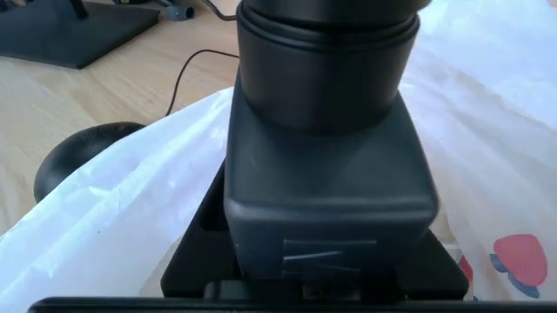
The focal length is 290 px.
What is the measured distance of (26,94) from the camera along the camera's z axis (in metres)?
0.286

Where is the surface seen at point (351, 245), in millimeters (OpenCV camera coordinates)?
(15, 19, 60)

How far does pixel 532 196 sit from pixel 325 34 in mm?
151

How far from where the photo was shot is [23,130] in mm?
243

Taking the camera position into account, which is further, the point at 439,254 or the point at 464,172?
the point at 464,172

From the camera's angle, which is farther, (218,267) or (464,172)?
(464,172)

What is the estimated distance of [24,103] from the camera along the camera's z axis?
274 mm

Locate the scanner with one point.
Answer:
(326, 174)

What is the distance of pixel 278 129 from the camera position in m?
0.064

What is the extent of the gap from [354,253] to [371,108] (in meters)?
0.032

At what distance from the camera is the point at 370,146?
0.062 metres

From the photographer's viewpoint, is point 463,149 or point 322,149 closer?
point 322,149

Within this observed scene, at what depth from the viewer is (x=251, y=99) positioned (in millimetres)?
66

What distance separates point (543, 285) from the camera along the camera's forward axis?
135mm

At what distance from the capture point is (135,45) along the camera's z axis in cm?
37.6

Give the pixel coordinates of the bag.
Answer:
(130, 216)

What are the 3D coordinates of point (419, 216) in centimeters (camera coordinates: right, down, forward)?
(2.7, 1.2, 5.5)

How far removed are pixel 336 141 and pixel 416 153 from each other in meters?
0.017
